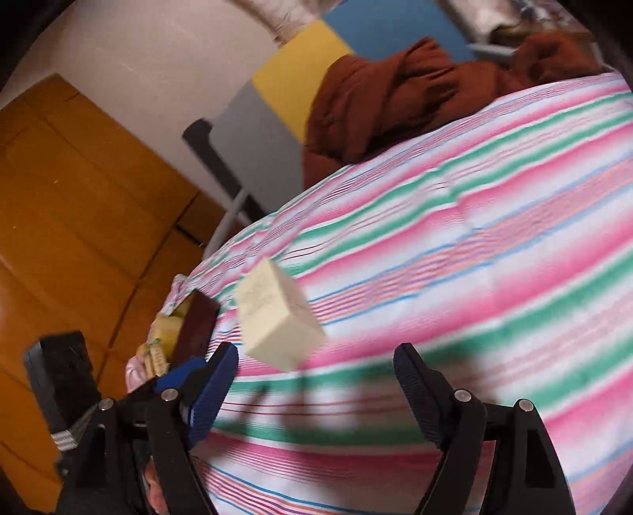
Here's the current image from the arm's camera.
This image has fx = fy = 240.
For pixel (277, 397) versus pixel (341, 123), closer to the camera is pixel (277, 397).
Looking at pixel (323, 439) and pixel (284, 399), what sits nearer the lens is pixel (323, 439).
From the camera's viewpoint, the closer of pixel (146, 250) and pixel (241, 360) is pixel (241, 360).
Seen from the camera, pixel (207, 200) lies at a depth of 145.8 cm.
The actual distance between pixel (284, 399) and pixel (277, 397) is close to 0.9 cm.
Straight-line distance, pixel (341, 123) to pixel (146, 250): 119.9 cm.
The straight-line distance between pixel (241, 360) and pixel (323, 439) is 14.4 cm.
